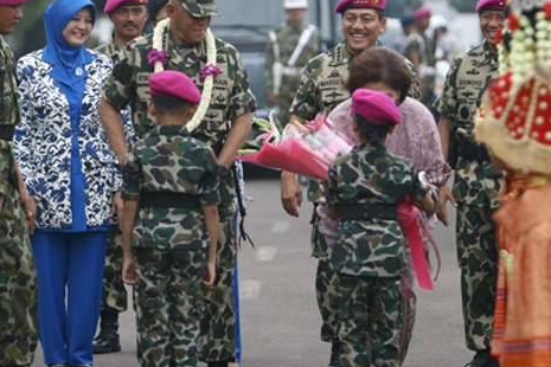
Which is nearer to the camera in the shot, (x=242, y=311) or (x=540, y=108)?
(x=540, y=108)

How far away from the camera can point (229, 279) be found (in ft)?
55.3

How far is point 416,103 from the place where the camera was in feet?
54.3

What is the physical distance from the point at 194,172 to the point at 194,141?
0.17m

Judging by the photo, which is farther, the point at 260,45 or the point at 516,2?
the point at 260,45

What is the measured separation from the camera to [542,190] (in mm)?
11063

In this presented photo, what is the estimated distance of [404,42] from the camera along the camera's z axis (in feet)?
162

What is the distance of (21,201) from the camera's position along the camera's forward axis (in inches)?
626

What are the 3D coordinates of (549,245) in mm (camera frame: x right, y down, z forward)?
(918, 209, 10828)

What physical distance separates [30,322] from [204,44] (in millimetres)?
1818

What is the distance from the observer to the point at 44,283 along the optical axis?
58.0 feet

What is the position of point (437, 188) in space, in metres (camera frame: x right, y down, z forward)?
(0.83, 0.03, 16.49)

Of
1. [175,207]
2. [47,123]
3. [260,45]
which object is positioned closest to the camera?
[175,207]

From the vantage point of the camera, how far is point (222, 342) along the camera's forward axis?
1680 centimetres

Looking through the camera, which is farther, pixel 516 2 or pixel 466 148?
pixel 466 148

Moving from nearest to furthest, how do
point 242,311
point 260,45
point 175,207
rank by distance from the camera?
point 175,207 < point 242,311 < point 260,45

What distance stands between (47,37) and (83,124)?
0.58 meters

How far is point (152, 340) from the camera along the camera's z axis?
15.1 metres

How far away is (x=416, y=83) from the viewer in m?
17.5

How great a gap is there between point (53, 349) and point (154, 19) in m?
3.75

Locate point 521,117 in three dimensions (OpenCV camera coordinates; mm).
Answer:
(855, -228, 11204)

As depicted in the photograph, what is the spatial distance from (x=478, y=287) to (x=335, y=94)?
1.34 meters

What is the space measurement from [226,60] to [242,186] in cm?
110
